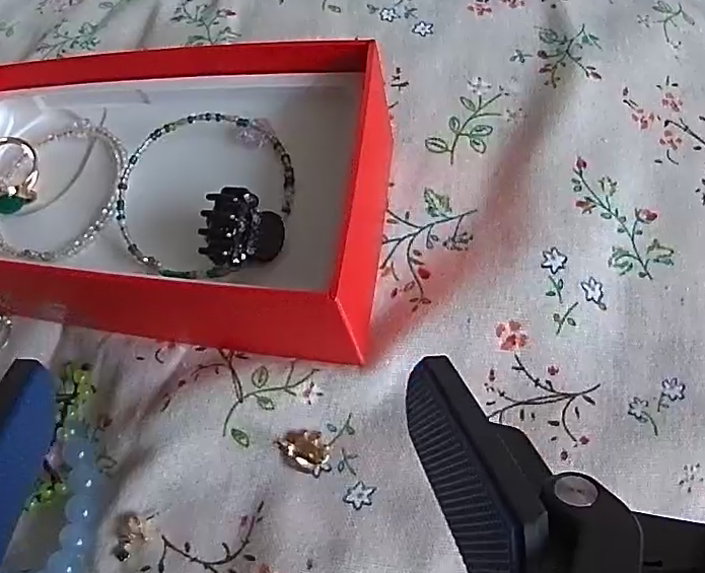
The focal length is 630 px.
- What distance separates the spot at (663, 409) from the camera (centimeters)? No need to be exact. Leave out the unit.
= 19
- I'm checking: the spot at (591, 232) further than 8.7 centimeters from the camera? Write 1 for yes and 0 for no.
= 1
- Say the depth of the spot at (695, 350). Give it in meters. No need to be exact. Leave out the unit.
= 0.20
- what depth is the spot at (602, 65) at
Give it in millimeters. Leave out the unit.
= 243
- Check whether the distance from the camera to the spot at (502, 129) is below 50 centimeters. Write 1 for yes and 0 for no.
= 1
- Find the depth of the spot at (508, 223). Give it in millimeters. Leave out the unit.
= 221
